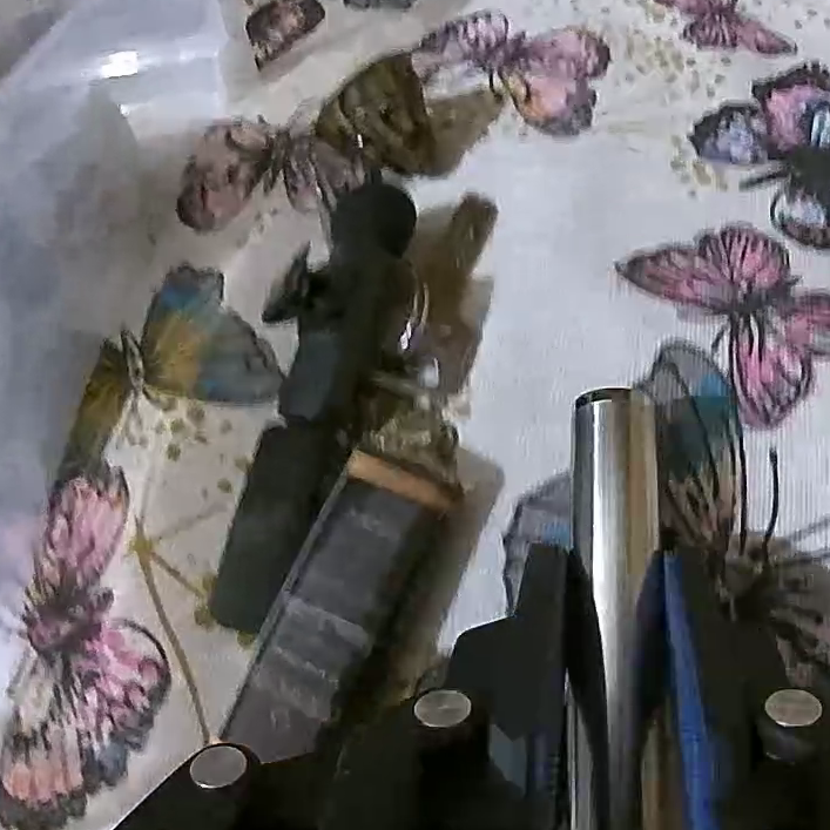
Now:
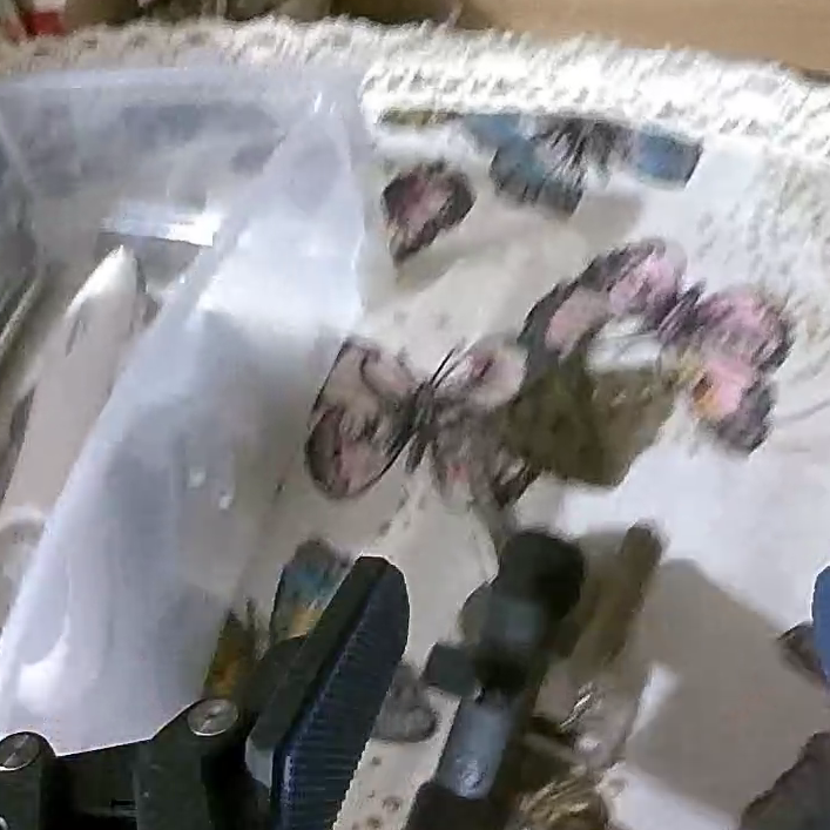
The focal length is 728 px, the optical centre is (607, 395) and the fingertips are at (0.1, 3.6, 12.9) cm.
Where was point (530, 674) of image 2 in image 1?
[361, 296]
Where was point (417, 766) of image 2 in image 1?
[264, 421]
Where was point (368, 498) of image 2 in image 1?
[229, 226]
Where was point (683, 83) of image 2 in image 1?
out of view
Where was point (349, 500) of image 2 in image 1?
[213, 231]
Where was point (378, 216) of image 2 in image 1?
[242, 34]
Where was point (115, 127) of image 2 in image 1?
[8, 0]
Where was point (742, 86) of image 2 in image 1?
out of view
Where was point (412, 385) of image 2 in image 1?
[269, 135]
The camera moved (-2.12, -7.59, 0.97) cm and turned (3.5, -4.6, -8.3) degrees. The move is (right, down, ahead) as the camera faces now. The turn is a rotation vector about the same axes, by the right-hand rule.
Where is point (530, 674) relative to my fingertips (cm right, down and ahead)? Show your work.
Same point in image 1: (361, 296)
Lens distortion: small
With the camera's turn undone = (361, 296) rotated by (-3.5, 4.6, 8.3) degrees = (439, 313)
Parallax in y = 313 - 674 = -361 px
Pixels from centre = 313 - 395 = -82 px
Depth = (focal length * move down - pixels from centre * move ahead) / parallax = (728 * (-7.59) - (-82) * 0.97) / (-361) = (-5525.52 - (-79.54)) / (-361) = -5445.98 / (-361) = 15.1 cm
Right of the camera ~ -1.7 cm
Down from the camera ~ 6.1 cm
From the fingertips = (right, down, depth) - fingertips = (-1.7, 6.1, 15.1) - (0.1, 3.6, 12.9) = (-1.8, 2.5, 2.2) cm
Between the fingers? no
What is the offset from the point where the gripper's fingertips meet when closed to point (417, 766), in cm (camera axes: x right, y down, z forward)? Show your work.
Same point in image 1: (264, 421)
Lens distortion: too large to triangulate
Depth ~ 14.1 cm
Right of the camera ~ -4.2 cm
Down from the camera ~ 8.1 cm
From the fingertips = (right, down, depth) - fingertips = (-4.2, 8.1, 14.1) - (0.1, 3.6, 12.9) = (-4.3, 4.5, 1.2) cm
Between the fingers? no
